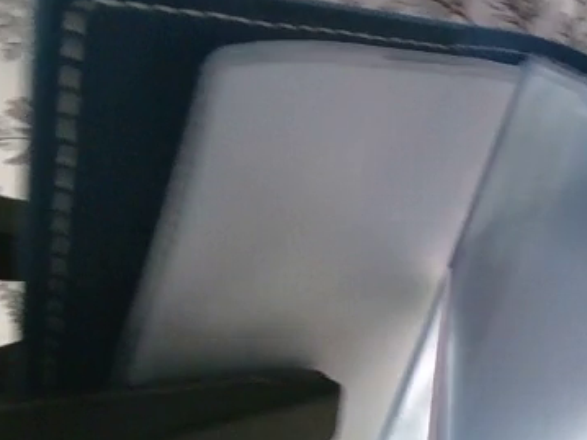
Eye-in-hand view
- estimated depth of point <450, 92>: 108 millimetres
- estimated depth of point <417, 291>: 131 millimetres
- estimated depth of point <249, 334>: 110 millimetres
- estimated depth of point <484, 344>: 130 millimetres
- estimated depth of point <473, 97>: 112 millimetres
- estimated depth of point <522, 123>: 118 millimetres
